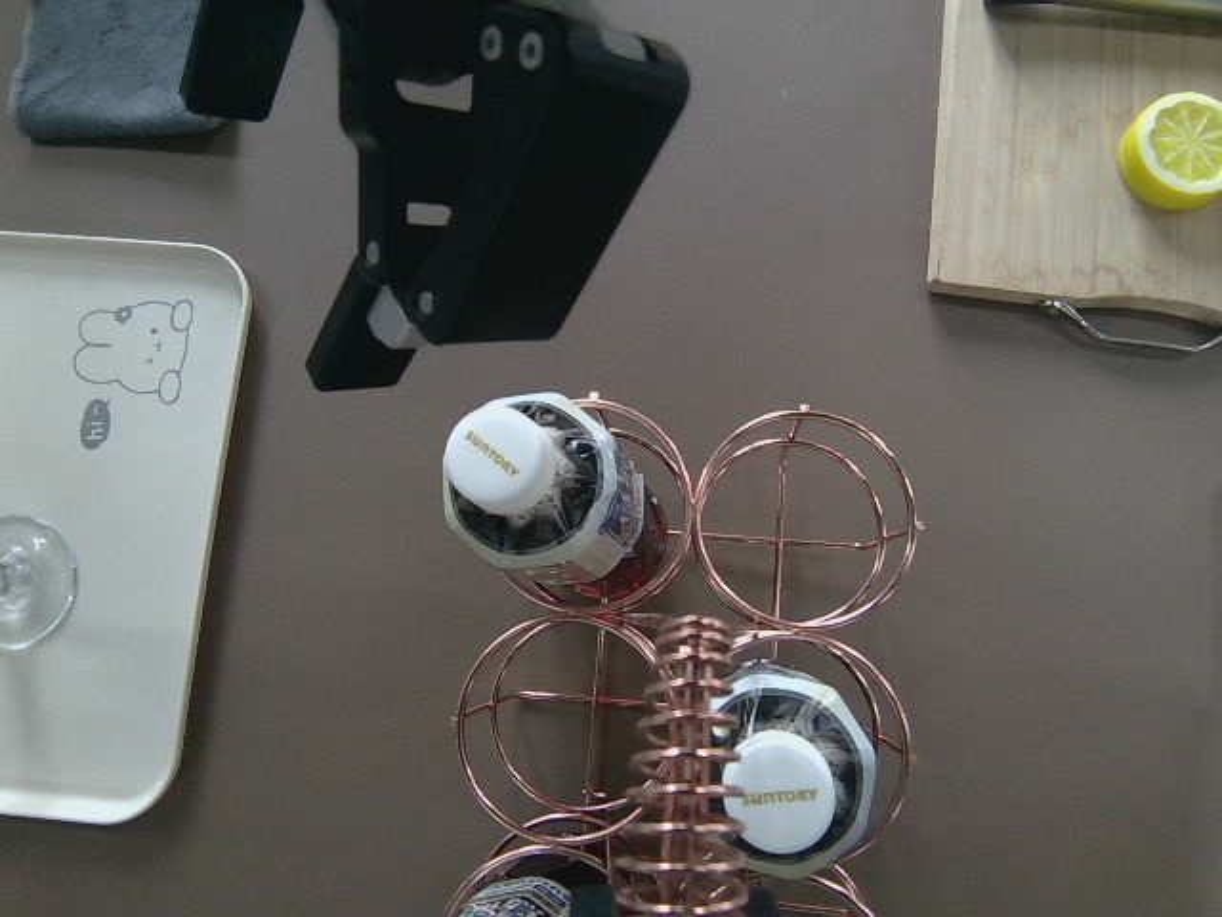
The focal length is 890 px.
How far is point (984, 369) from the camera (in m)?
0.48
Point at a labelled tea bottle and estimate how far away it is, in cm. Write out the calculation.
Position in the image: (545, 497)
Edges: (491, 563), (613, 441)
Size in the image = √((613 − 491)² + (563 − 441)²) = 173 px
True size ≈ 5.6 cm
Distance = focal length × true size / size in the image = 890 × 5.6 / 173 = 28.8 cm
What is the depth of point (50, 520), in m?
0.48
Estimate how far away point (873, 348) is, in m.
0.49
